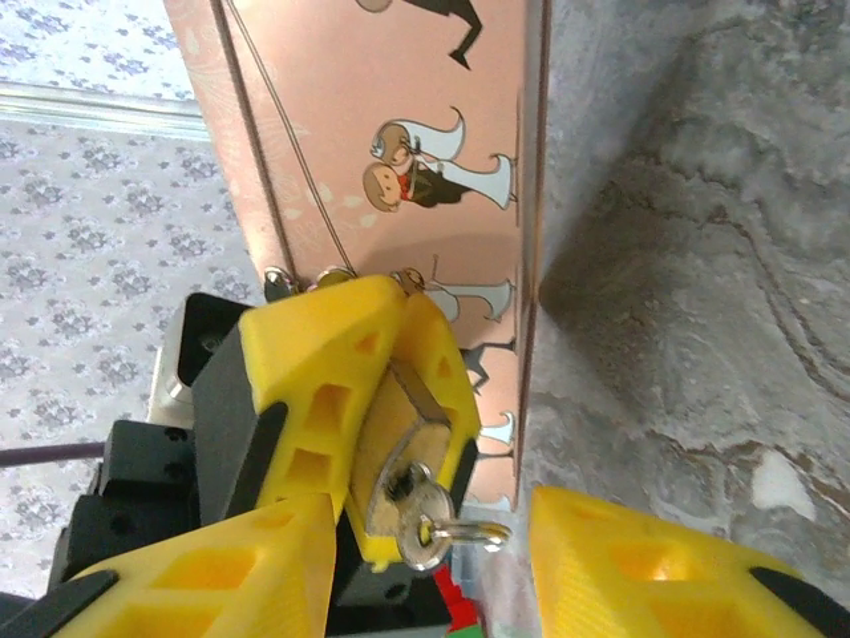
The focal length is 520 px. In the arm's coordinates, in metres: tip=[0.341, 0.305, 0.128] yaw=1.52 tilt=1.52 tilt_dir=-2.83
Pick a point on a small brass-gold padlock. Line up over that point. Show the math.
Small brass-gold padlock: at (401, 432)
Spot straight below the gripper: (433, 515)
Error right in the image ≈ 0.003 m
Error up in the image ≈ 0.014 m
Image right, in the arm's axes = (cos(yaw), sin(yaw)) = (cos(1.52), sin(1.52)) = (0.051, 0.999)
Image up, in the arm's axes = (-sin(yaw), cos(yaw)) = (-0.999, 0.051)
Move = error right × image right + error up × image up = 0.003 × (0.051, 0.999) + 0.014 × (-0.999, 0.051) = (-0.014, 0.004) m
Goal = tip + move = (0.341, 0.305) + (-0.014, 0.004) = (0.327, 0.309) m
Distance to move = √((-0.014)² + 0.004²) = 0.015 m
Lined up already (within 0.02 m)? 0.015 < 0.02, so yes
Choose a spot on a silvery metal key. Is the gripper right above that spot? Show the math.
Silvery metal key: at (425, 527)
Spot straight below the gripper: (433, 515)
Error right in the image ≈ -0.003 m
Error up in the image ≈ -0.001 m
Image right, in the arm's axes = (cos(yaw), sin(yaw)) = (cos(1.52), sin(1.52)) = (0.051, 0.999)
Image up, in the arm's axes = (-sin(yaw), cos(yaw)) = (-0.999, 0.051)
Move = error right × image right + error up × image up = -0.003 × (0.051, 0.999) + (-0.001) × (-0.999, 0.051) = (0.001, -0.003) m
Goal = tip + move = (0.341, 0.305) + (0.001, -0.003) = (0.342, 0.302) m
Distance to move = √(0.001² + (-0.003)²) = 0.003 m
Lined up (within 0.02 m)? 0.003 < 0.02, so yes
